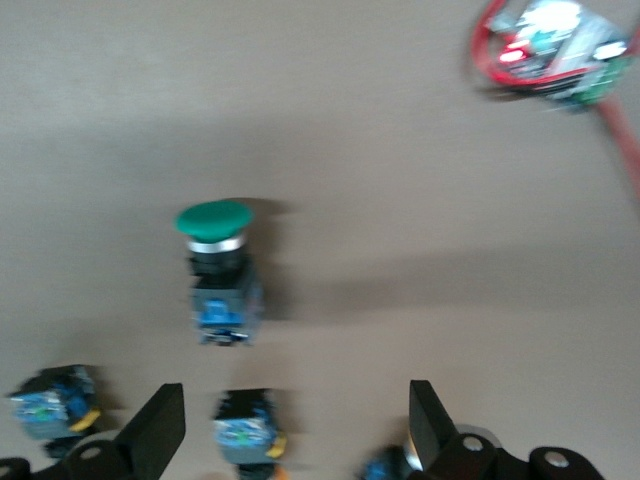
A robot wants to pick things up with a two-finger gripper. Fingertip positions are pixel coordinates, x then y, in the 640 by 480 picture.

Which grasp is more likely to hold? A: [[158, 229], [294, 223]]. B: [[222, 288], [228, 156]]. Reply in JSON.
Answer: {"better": "A", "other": "finger_hits_object"}

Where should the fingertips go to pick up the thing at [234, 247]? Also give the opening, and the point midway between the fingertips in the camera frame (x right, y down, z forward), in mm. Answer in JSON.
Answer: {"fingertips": [[187, 268], [272, 266]], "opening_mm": 52, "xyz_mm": [-55, 13, 229]}

